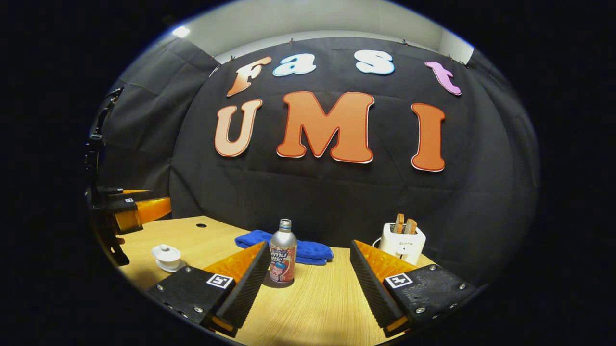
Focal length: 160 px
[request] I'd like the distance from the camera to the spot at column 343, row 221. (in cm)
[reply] Approx. 55.5 cm.
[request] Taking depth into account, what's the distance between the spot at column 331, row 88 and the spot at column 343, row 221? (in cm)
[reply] Approx. 61.3 cm.
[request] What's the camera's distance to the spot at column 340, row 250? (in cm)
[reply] Approx. 57.0 cm.
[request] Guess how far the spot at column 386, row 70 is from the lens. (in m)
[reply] Approx. 0.488 m.
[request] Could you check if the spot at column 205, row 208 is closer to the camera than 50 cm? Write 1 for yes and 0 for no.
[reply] 0
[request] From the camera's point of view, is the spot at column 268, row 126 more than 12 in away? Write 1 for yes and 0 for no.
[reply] 1
